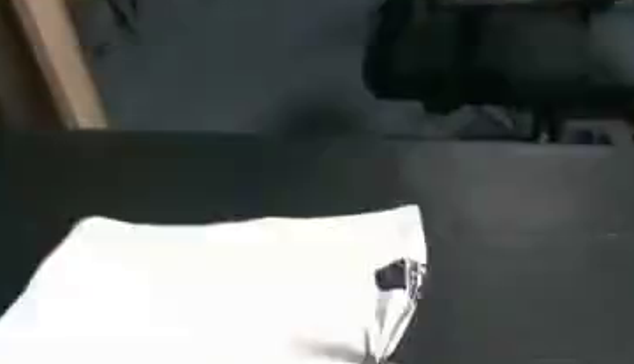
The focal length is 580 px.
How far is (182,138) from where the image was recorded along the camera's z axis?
400 mm

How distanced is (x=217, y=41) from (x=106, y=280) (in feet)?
9.872

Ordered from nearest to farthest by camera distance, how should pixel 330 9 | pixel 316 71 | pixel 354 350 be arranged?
pixel 354 350
pixel 316 71
pixel 330 9

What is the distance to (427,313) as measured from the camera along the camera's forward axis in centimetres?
24.3

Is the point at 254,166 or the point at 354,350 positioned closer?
the point at 354,350

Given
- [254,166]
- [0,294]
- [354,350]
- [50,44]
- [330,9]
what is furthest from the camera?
[330,9]

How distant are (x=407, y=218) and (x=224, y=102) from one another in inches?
90.27

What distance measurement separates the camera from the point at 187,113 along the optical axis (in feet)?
8.013

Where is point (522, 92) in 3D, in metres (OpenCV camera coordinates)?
(0.473, -0.205, 1.317)

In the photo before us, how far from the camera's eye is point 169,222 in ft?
1.039

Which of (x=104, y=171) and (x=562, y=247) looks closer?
(x=562, y=247)

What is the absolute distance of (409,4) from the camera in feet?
4.435

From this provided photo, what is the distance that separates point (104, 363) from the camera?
236mm

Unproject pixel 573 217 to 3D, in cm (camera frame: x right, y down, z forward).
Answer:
(13.4, 1.8, 29.1)

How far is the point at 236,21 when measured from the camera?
3392 mm

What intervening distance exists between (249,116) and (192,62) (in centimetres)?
68.9

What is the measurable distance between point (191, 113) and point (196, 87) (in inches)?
10.39

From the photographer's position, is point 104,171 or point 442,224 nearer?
point 442,224

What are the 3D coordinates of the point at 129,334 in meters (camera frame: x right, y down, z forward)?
(-0.081, 0.067, 0.249)

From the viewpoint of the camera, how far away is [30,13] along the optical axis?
2.964 feet

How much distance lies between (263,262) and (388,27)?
123.4cm

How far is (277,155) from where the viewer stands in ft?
1.216

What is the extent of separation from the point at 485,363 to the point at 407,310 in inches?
1.61
